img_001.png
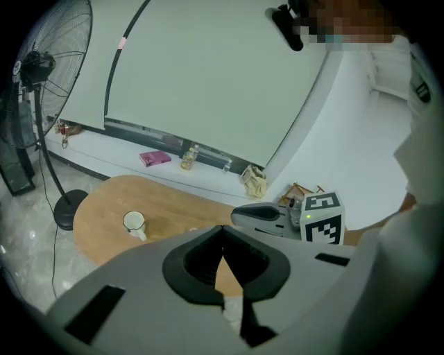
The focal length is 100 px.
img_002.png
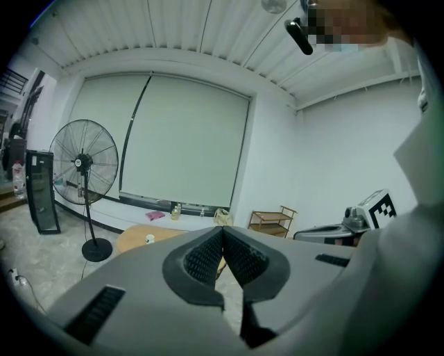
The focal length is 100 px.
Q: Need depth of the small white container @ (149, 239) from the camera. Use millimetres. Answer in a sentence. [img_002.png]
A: The camera is separated from the small white container @ (149, 239) by 700 mm.
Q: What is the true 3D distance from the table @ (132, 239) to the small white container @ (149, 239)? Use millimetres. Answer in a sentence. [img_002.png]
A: A straight line from the table @ (132, 239) to the small white container @ (149, 239) would be 212 mm long.
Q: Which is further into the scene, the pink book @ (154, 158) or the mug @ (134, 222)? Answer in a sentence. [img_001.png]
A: Comparing the mug @ (134, 222) and the pink book @ (154, 158), the more distant object is the pink book.
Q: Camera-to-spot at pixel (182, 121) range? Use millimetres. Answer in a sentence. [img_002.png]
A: The spot at pixel (182, 121) sits 1364 mm from the camera.
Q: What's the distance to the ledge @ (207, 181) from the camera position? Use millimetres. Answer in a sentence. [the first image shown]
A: The image puts the ledge @ (207, 181) at a depth of 932 mm.
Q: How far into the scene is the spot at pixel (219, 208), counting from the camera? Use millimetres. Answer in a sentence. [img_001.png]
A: The camera is separated from the spot at pixel (219, 208) by 631 mm.
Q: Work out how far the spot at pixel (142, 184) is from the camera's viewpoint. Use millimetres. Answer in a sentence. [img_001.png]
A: The estimated depth of the spot at pixel (142, 184) from the camera is 517 mm.
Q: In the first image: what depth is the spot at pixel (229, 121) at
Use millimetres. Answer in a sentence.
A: The image puts the spot at pixel (229, 121) at a depth of 833 mm.
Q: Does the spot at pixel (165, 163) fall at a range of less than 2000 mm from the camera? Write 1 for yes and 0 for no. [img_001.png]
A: 1
